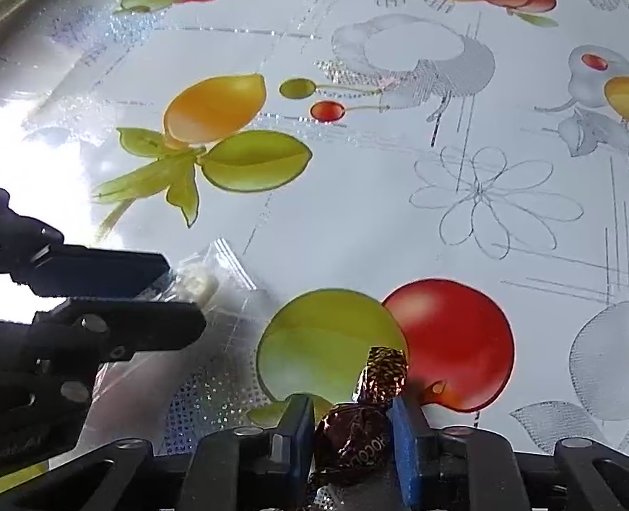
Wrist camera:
how far between the spot at pixel (245,408) and the spot at pixel (21,306)
Answer in millimeters. Leave out the unit. 115
How far back from the lens is the spot at pixel (21,306)? Answer in millimeters. Leave out the unit. 211
I need the depth offset of the spot at pixel (113,46) relative to the spot at pixel (256,219), please. Answer in millimeters. Leave out the unit. 101
Compute the depth of the spot at pixel (301,323) in camera coordinates. Answer in millimeters. Leave out the unit. 197
Which one is more in the foreground, the spot at pixel (245,408) or the spot at pixel (386,195)? spot at pixel (245,408)
I want to know how far the spot at pixel (594,176) is from the camera. Answer in millimeters. Leave out the unit. 230
